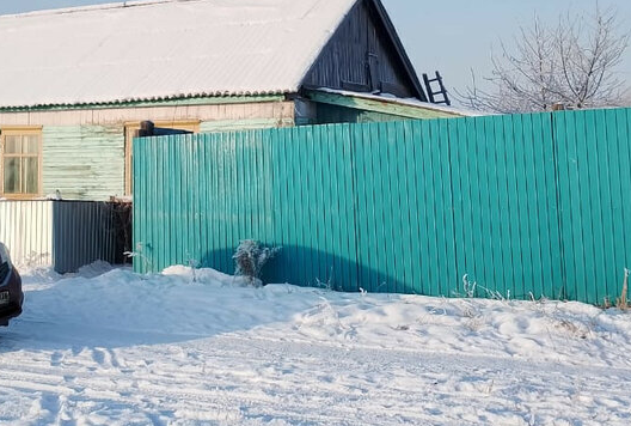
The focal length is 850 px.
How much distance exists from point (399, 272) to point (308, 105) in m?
6.29

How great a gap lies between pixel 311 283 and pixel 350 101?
4985 millimetres

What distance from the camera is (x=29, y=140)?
1790 centimetres

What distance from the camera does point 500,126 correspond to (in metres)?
10.4

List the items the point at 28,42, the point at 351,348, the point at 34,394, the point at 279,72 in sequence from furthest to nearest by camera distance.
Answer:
the point at 28,42
the point at 279,72
the point at 351,348
the point at 34,394

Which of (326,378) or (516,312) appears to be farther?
(516,312)

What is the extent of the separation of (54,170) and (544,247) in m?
11.0

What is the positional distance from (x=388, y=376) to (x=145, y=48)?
1410cm

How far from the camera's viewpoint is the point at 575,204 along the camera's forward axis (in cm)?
1010

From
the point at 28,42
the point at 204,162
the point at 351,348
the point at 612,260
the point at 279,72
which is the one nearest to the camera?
the point at 351,348

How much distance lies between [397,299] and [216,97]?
729 cm

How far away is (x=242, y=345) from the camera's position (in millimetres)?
8008

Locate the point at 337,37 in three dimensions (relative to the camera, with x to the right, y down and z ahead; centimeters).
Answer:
(48, -383, 1864)

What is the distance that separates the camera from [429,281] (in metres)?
10.7

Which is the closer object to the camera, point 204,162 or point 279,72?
point 204,162

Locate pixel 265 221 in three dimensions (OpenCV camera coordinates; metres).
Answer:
(-0.68, 0.12, 11.65)

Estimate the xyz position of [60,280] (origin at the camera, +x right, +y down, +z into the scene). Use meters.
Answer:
(-3.59, 0.96, 11.77)

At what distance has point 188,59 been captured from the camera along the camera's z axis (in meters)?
18.1

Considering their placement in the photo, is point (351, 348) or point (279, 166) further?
point (279, 166)

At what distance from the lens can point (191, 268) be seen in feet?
38.3

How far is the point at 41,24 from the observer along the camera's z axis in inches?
889

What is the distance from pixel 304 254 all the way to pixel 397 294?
1.41 m

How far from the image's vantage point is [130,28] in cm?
2090
